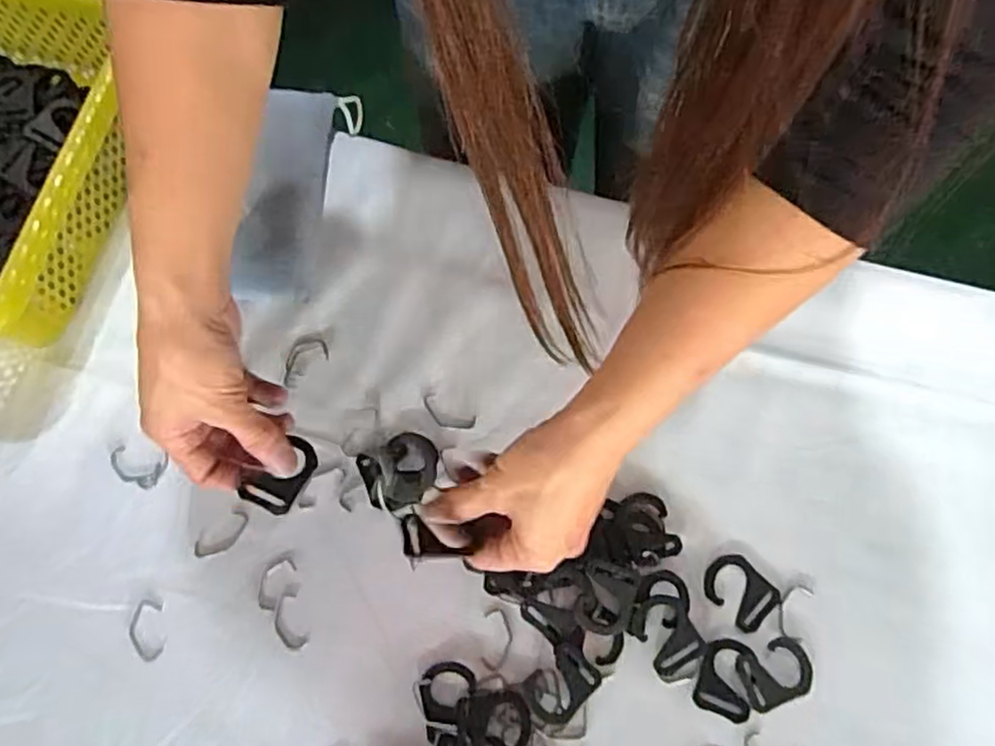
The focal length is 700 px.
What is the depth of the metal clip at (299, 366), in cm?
48.3
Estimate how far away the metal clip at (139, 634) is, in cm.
43.9
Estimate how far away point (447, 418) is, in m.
0.470
